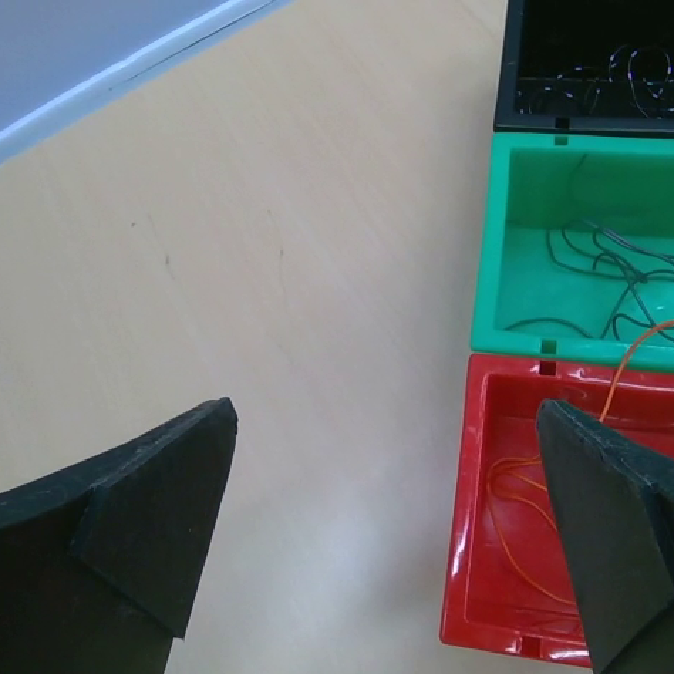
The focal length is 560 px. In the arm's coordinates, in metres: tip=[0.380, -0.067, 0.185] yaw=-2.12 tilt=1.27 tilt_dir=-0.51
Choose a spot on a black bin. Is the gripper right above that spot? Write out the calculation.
Black bin: pixel (596, 67)
Where the gripper would land: (438, 491)
Gap right in the picture ≈ 0.115 m
Gap up in the picture ≈ 0.268 m
Picture right, in the arm's axes = (cos(yaw), sin(yaw)) = (cos(-2.12), sin(-2.12)) = (-0.522, -0.853)
Picture up, in the arm's axes = (-sin(yaw), cos(yaw)) = (0.853, -0.522)
Move = gap right × picture right + gap up × picture up = 0.115 × (-0.522, -0.853) + 0.268 × (0.853, -0.522) = (0.169, -0.238) m
Goal = tip + move = (0.380, -0.067) + (0.169, -0.238) = (0.549, -0.305) m
Distance to move = √(0.169² + (-0.238)²) = 0.292 m
Lined up (within 0.02 m)? 0.292 ≥ 0.02, so no
